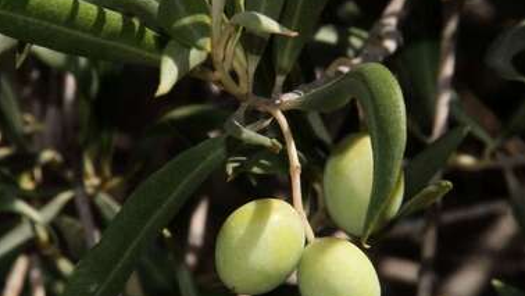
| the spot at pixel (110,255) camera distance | 0.38 metres |
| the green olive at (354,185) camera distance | 0.37 metres |
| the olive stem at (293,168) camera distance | 0.37 metres |
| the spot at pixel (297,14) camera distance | 0.40 metres |
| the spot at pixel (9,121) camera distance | 0.54 metres |
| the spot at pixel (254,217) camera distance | 0.35 metres |
